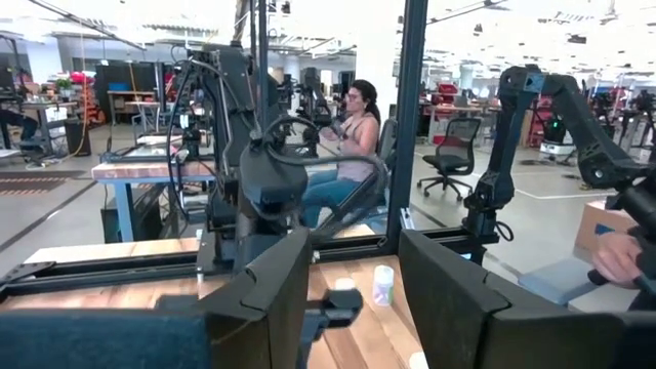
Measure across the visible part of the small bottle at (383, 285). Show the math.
Real size ≈ 6.9 cm
Opposite edges: (383, 265), (383, 305)
Size in the image = 305 - 265 = 40 px
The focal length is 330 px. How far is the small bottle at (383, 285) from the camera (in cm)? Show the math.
Distance = focal length × real size / size in the image = 330 × 6.9 / 40 = 56.9 cm
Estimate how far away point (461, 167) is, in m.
3.75
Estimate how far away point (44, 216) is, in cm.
282.3
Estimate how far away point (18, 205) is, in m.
3.05
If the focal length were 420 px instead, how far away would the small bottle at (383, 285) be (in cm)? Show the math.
Distance = focal length × real size / size in the image = 420 × 6.9 / 40 = 72.5 cm
